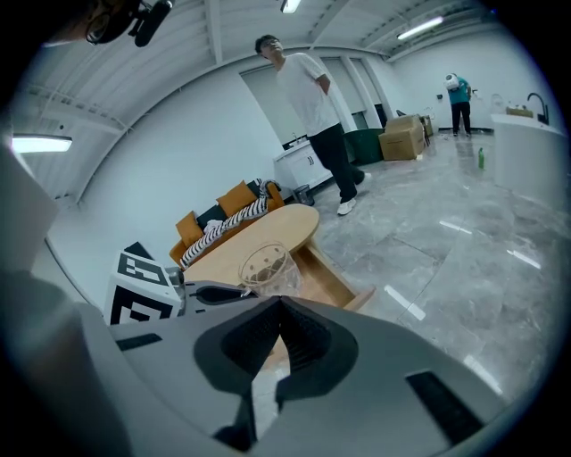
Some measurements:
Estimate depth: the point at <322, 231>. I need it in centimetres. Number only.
121.3
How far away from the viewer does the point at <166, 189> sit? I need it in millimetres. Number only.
1714
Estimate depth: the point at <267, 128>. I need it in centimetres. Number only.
187.8
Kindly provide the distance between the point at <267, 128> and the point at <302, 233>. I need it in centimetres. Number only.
222.4
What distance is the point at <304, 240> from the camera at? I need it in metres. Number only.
0.444
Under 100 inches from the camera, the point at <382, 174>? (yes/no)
yes
